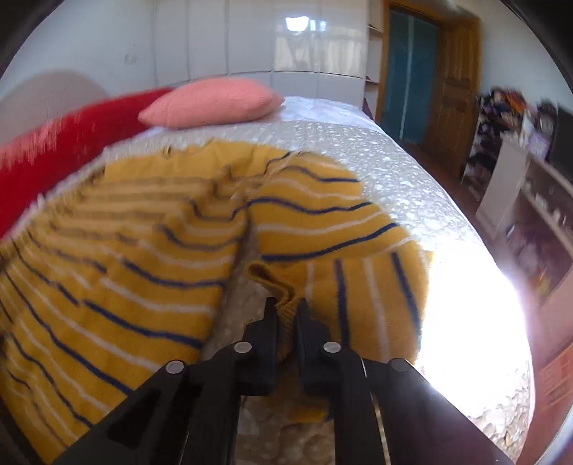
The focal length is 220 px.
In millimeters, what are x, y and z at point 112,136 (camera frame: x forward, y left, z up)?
(558, 629, 403)

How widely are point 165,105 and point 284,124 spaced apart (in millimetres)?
386

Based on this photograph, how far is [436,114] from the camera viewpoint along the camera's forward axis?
1984 mm

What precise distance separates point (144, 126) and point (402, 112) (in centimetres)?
306.4

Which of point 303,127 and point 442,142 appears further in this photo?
point 442,142

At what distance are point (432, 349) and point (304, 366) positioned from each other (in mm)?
102

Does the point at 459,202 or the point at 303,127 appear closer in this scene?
the point at 303,127

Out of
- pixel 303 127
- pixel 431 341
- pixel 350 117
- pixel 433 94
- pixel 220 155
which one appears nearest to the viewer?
pixel 431 341

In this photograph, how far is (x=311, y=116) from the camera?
650mm

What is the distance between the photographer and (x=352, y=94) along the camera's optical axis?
1669 mm

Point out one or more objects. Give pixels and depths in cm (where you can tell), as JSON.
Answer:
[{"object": "wooden door", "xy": [451, 89]}, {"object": "pink pillow", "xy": [211, 101], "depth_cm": 50.6}, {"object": "beige dotted quilt", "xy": [411, 185]}]

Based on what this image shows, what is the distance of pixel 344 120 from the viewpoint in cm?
64.3

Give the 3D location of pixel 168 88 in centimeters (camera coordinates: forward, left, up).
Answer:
(87.3, 63.6, 87.5)

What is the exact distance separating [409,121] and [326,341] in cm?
340.2

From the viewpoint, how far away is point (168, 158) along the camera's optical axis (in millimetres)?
363

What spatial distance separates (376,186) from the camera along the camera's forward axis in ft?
0.948

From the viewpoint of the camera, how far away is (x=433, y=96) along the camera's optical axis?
1.947 m

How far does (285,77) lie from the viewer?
1.621 meters
